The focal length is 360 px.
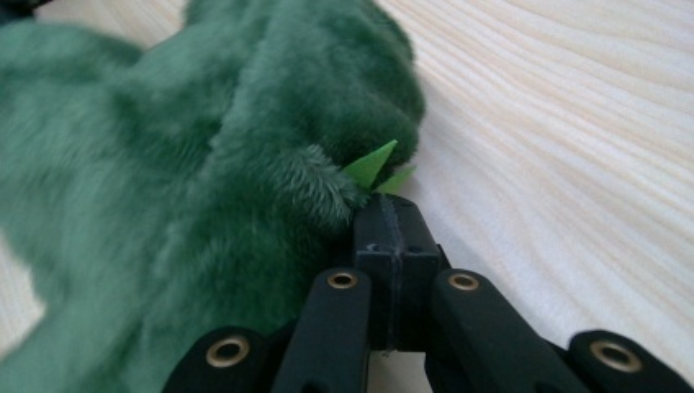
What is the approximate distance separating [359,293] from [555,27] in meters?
0.174

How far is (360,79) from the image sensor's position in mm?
104

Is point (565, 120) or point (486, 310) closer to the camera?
point (486, 310)

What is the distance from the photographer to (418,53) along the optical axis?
0.175 metres

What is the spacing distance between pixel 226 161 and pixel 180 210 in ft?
0.053

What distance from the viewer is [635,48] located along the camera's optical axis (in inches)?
6.14

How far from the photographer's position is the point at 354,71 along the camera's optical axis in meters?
0.104

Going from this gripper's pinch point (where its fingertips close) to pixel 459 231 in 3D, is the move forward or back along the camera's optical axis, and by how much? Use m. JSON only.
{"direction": "forward", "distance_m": 0.019}

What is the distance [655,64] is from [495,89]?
0.067 m

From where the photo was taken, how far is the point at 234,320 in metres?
0.080

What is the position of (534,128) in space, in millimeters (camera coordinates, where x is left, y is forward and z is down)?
(-77, 145, -28)

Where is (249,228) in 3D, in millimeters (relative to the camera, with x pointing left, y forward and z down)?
(23, 83, 8)

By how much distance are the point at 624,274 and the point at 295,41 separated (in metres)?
0.126

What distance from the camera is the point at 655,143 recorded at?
13.4 cm

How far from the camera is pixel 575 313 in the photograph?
113mm

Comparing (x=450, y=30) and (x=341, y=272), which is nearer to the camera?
(x=341, y=272)

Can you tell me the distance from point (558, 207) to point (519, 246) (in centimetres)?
2.2

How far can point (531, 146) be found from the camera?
0.466ft

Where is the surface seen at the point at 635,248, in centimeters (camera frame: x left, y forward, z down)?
(-9.7, 11.9, 1.7)

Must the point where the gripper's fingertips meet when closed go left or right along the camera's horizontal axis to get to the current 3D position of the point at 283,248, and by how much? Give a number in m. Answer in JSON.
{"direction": "left", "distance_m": 0.024}

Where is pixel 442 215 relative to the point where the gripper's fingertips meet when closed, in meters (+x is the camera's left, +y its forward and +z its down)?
(-0.028, 0.023, 0.001)

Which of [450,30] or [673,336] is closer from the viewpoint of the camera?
[673,336]

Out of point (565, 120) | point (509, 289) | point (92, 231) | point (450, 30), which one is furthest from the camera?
point (450, 30)

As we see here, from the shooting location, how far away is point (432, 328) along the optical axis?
7.3 cm

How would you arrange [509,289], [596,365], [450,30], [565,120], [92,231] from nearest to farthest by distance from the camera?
[596,365]
[92,231]
[509,289]
[565,120]
[450,30]

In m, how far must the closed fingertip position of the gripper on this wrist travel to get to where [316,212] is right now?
0.029

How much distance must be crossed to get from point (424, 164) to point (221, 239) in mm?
91
